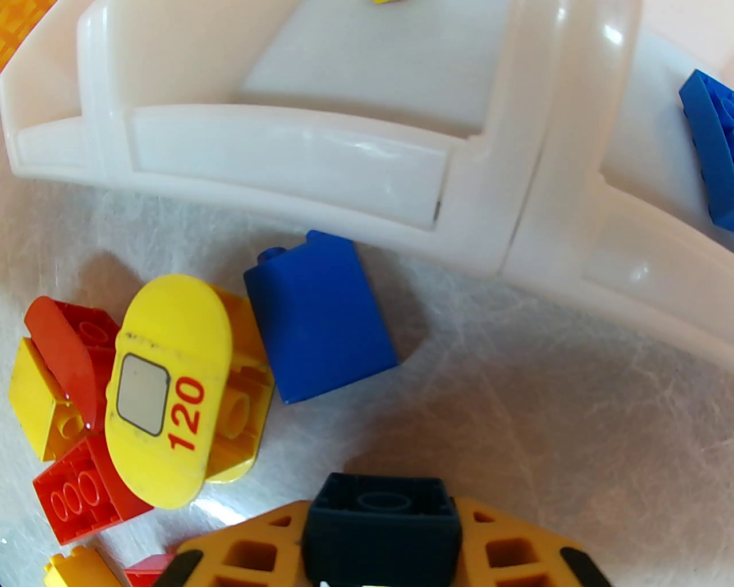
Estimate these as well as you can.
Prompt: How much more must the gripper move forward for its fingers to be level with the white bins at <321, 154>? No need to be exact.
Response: Approx. 1 inch.

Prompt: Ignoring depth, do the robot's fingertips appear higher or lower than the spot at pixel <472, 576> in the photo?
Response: In the photo, the robot's fingertips appear higher than the spot at pixel <472, 576>.

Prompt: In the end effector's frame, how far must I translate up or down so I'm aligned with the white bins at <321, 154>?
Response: You'd move 8.0 centimeters up.

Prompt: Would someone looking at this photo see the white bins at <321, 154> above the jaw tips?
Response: Yes.

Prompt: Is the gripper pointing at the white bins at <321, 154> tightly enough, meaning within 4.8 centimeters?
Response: No.

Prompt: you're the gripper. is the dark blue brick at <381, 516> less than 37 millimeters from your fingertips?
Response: Yes.

